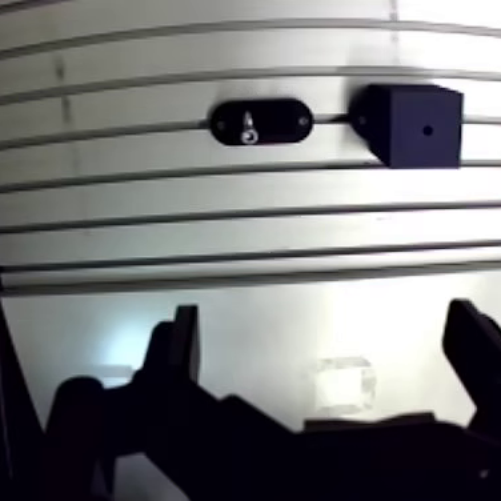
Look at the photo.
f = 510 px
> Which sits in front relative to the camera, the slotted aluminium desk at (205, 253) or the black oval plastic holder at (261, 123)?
Should be the black oval plastic holder.
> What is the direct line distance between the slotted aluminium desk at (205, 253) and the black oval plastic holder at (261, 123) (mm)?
approx 162 millimeters
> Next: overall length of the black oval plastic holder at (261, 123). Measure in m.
About 0.106 meters.
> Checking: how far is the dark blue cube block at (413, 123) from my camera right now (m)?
It's about 0.441 meters away.
